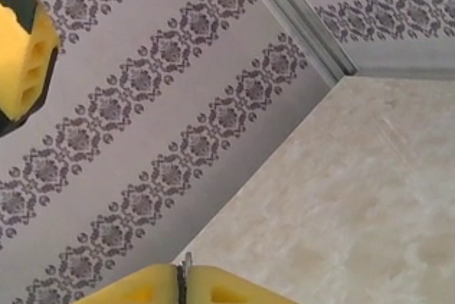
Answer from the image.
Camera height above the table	36.1 cm
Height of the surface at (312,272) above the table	0.0 cm
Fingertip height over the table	31.1 cm
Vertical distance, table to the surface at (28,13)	36.4 cm
